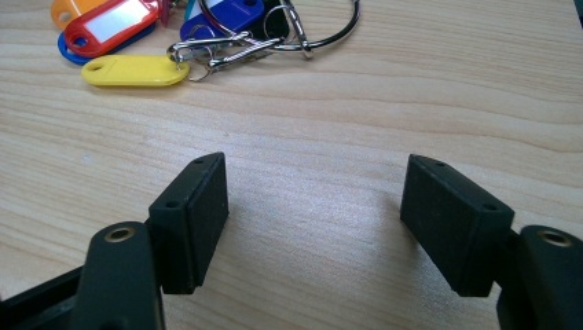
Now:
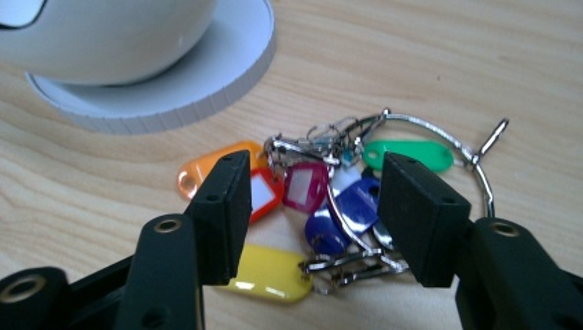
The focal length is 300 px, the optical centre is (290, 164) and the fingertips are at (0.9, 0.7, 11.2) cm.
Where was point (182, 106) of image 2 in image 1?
out of view
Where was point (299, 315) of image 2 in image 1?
[177, 100]
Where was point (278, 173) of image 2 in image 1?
out of view
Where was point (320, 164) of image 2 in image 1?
out of view
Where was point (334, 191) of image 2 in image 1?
[210, 4]
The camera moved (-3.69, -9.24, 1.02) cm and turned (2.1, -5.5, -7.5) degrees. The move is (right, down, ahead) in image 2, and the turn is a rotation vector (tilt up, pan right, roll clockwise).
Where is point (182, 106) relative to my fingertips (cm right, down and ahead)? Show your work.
Match in image 1: out of view, so can't triangulate
Depth ≈ 16.9 cm
Right of the camera = (x - centre x) × depth / focal length = (182 - 290) × 16.9 / 300 = -6.1 cm
Down from the camera = (y - centre y) × depth / focal length = (106 - 164) × 16.9 / 300 = -3.3 cm
Offset = (right, down, depth) - fingertips = (-6.1, -3.3, 16.9) - (0.9, 0.7, 11.2) = (-7.0, -4.0, 5.7) cm
Between the fingers? no
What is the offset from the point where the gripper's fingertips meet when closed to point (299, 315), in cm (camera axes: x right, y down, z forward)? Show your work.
Match in image 1: (177, 100)
Lens distortion: small
With the camera's turn undone = (177, 100) rotated by (-2.1, 5.5, 7.5) degrees = (218, 101)
Shift in y = 101 - 315 = -214 px
Pixels from centre = 101 - 164 = -63 px
Depth = (focal length × move down - pixels from centre × move ahead) / shift = (300 × (-9.24) - (-63) × 1.02) / (-214) = (-2772 - (-64.26)) / (-214) = -2707.74 / (-214) = 12.7 cm
Right of the camera = (x - centre x) × depth / focal length = (299 - 290) × 12.7 / 300 = 0.4 cm
Down from the camera = (y - centre y) × depth / focal length = (315 - 164) × 12.7 / 300 = 6.4 cm
Offset = (right, down, depth) - fingertips = (0.4, 6.4, 12.7) - (0.9, 0.7, 11.2) = (-0.5, 5.7, 1.5) cm
Between the fingers? no
